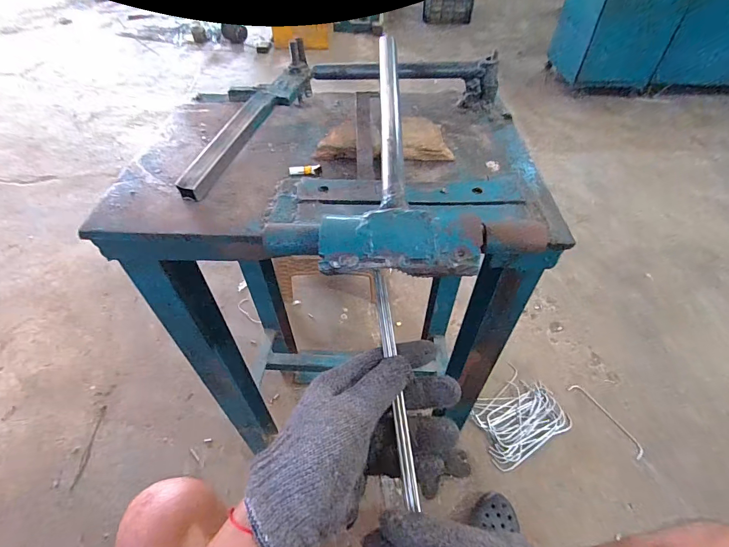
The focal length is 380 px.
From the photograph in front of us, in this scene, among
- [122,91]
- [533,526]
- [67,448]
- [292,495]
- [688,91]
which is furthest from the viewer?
[122,91]

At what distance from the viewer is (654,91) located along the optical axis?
5.907ft

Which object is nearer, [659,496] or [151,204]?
[151,204]

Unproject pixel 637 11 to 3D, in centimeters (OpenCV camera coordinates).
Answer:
(119.1, -114.1, 163.9)

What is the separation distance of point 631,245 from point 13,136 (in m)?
2.62

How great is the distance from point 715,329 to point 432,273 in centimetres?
148.4

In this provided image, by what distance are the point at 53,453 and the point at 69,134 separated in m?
1.50

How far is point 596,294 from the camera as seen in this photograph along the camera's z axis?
121.0cm

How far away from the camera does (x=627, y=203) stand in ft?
5.26

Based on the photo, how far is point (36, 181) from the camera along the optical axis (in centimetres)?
142.3

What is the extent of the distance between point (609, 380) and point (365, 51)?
2.44 m

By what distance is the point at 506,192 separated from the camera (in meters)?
0.33

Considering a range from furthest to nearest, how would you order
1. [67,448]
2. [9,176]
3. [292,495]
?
[9,176] → [67,448] → [292,495]

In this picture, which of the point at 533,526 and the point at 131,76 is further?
the point at 131,76

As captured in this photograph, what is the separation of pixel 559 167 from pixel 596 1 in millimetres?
836

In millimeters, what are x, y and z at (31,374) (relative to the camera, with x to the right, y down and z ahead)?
(-896, 271, 1012)

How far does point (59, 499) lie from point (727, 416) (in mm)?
1575

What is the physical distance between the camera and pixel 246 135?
0.40m

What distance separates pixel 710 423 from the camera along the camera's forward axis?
0.97m

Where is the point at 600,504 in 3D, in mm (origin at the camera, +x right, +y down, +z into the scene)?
(519, 509, 829)

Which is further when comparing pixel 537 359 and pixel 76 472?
pixel 537 359

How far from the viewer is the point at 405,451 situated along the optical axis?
270 millimetres

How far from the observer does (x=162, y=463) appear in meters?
0.85
